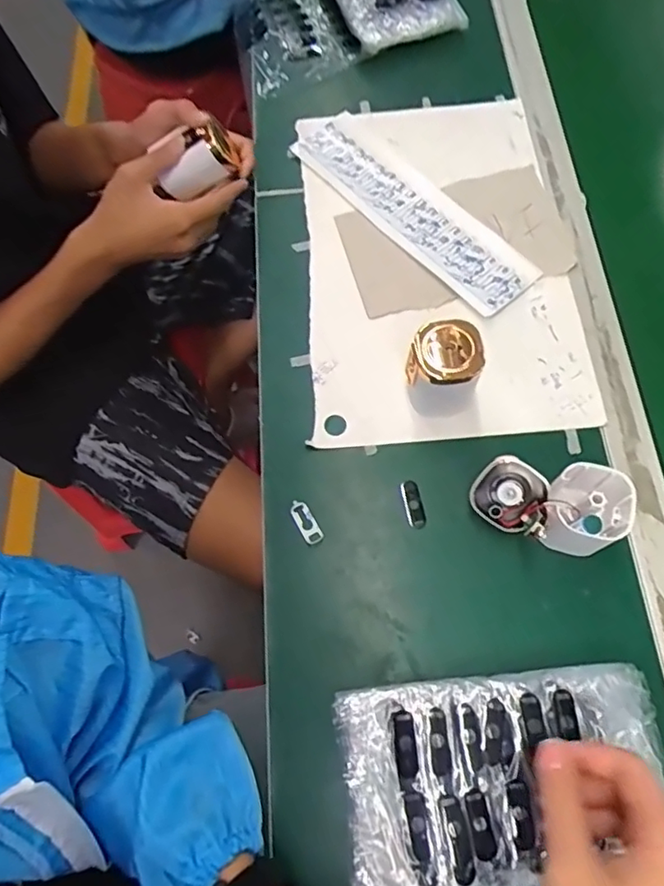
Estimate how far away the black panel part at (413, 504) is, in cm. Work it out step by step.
Opposite edges: (406, 480), (419, 529)
Physical size ~ 4.2 cm
Apparent size = sqrt((419 - 406)**2 + (529 - 480)**2) = 51 px
Focal length ~ 580 px
Depth = focal length * physical size / apparent size = 580 * 4.2 / 51 = 47.8 cm
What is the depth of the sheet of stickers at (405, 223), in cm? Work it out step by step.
Opposite edges: (304, 120), (515, 299)
Physical size ~ 28.9 cm
Apparent size = sqrt((515 - 304)**2 + (299 - 120)**2) = 277 px
Depth = focal length * physical size / apparent size = 580 * 28.9 / 277 = 60.5 cm
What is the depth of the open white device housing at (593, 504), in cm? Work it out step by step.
Opposite edges: (545, 508), (636, 508)
Physical size ~ 7.0 cm
Apparent size = 636 - 545 = 91 px
Depth = focal length * physical size / apparent size = 580 * 7.0 / 91 = 44.6 cm
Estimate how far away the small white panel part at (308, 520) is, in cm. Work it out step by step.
Opposite edges: (293, 501), (317, 544)
Physical size ~ 4.1 cm
Apparent size = sqrt((317 - 293)**2 + (544 - 501)**2) = 49 px
Depth = focal length * physical size / apparent size = 580 * 4.1 / 49 = 48.5 cm
